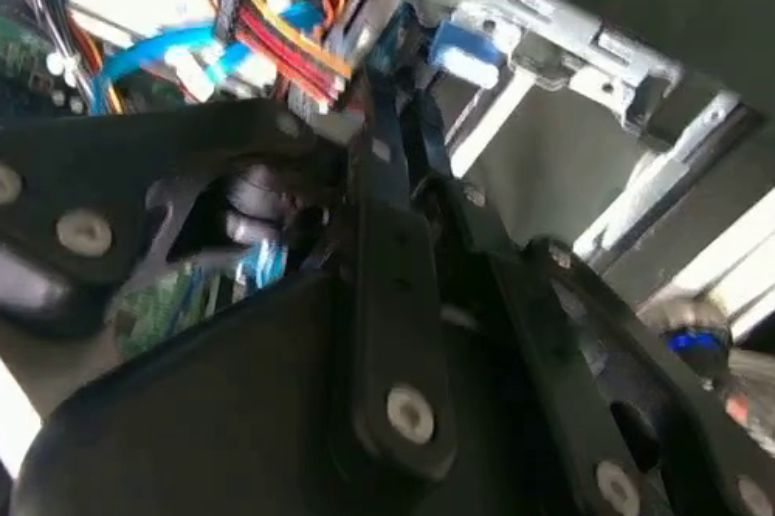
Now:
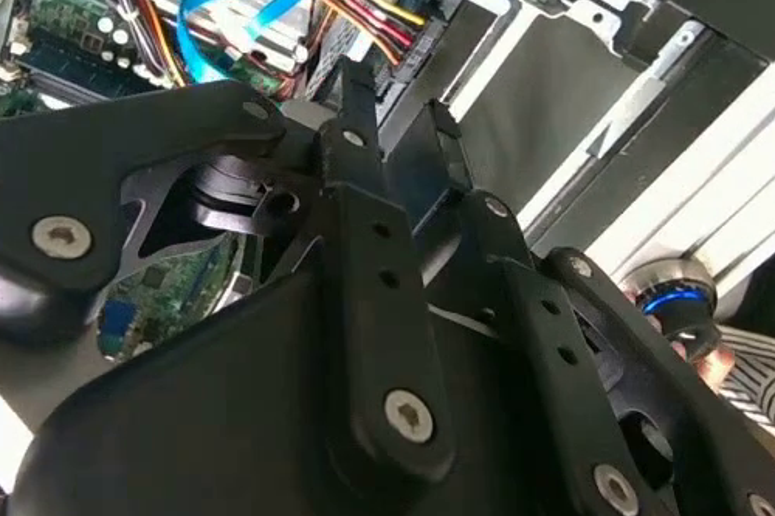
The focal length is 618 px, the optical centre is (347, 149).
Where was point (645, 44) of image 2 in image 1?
[665, 124]
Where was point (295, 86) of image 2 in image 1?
hidden
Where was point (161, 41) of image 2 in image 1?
[109, 88]
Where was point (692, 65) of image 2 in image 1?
[721, 149]
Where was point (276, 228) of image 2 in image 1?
on the gripper
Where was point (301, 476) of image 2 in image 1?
on the gripper
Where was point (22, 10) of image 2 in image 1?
out of view
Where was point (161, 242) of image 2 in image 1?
on the gripper
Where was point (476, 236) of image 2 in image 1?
on the gripper
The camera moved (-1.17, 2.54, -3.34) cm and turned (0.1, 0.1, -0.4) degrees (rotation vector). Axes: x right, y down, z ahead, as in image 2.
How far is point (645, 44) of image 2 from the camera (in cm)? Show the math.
In image 1: (665, 124)
Lens distortion: small
Corrected for the turn = (665, 124) rotated by (-0.1, -0.1, 0.4) degrees = (664, 127)
Parallax in y = 127 - 44 = 83 px
Pixels from centre = 127 - 149 = -22 px
Depth = (focal length · move down - pixels from centre · move ahead) / parallax = (618 · 2.54 - (-22) · (-3.34)) / 83 = (1569.72 - 73.48) / 83 = 1496.24 / 83 = 18.0 cm
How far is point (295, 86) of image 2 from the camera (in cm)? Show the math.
In image 1: hidden, so can't triangulate
Estimated depth ≈ 28.7 cm
